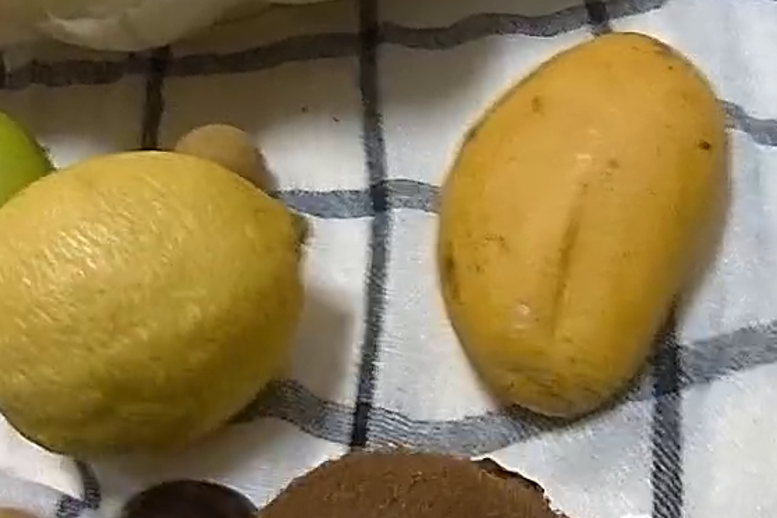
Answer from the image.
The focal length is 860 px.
Q1. Trimming a strip off just one side edge, which side, left or right, would you crop to cut out the lemon but keep the mango? Answer in JSON.
A1. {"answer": "left"}

Q2. If I flick the mango sideways toward whichever left-or-right border of the image is farthest, does it go right or left? Answer in JSON.
A2. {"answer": "left"}

Q3. Suppose the photo is turned upside down. Does the mango end up nearer the bottom than the lemon? Answer in JSON.
A3. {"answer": "yes"}

Q4. Would swinging the camera left bring the lemon closer to the middle of the image? Answer in JSON.
A4. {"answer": "yes"}

